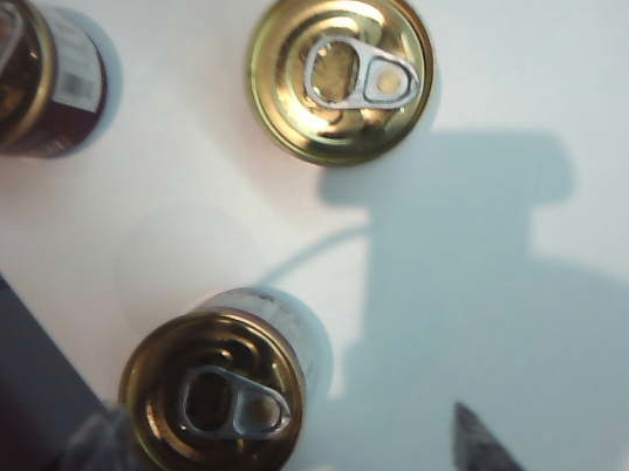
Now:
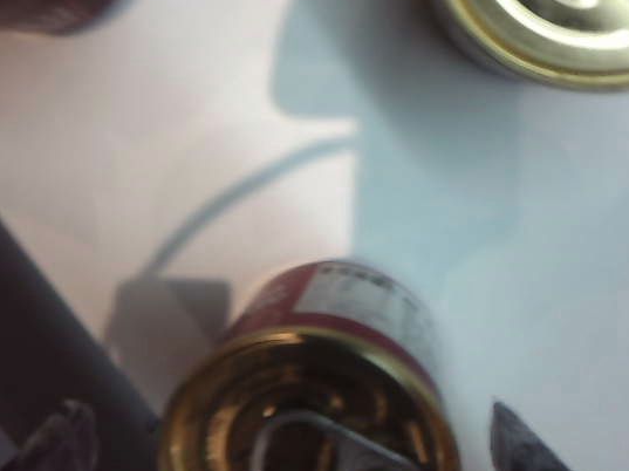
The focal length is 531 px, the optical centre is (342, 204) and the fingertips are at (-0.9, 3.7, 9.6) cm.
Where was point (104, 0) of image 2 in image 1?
[82, 136]
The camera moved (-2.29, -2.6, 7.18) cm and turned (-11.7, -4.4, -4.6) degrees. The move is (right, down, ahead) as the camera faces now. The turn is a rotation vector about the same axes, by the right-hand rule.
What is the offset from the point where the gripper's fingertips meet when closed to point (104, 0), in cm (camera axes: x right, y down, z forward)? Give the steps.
Match in image 1: (82, 136)
Lens distortion: small
Corrected for the turn = (82, 136) rotated by (11.7, 4.4, 4.6) degrees = (130, 6)
Shift in x = 130 − 104 = 26 px
Pixels from centre = 130 − 342 = -212 px
Depth = (focal length × move right − pixels from centre × move ahead) / shift = (531 × (-2.29) − (-212) × 7.18) / 26 = (-1215.99 − (-1522.16)) / 26 = 306.17 / 26 = 11.8 cm
Right of the camera = (x − centre x) × depth / focal length = (104 − 342) × 11.8 / 531 = -5.3 cm
Down from the camera = (y − centre y) × depth / focal length = (0 − 204) × 11.8 / 531 = -4.5 cm
From the fingertips = (right, down, depth) − fingertips = (-5.3, -4.5, 11.8) − (-0.9, 3.7, 9.6) = (-4.4, -8.2, 2.2) cm
Between the fingers? no
